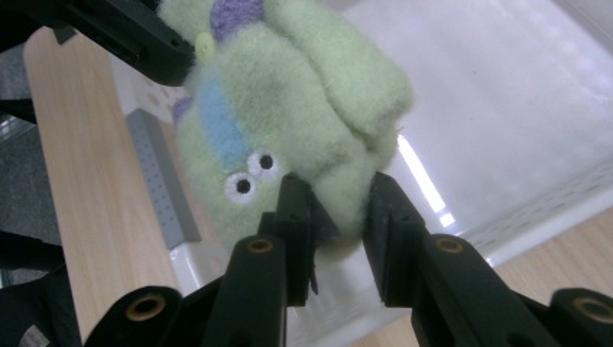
Measured in 3D, the distance from the point at 35,93 to the point at 486,140 is 40.1 centimeters.
Measured in 3D, the distance from the point at 414,64 to the point at 474,256 is 20.1 centimeters.
Measured in 3D, the distance from the point at 90,256 to the point at 164,32 is 21.0 centimeters.
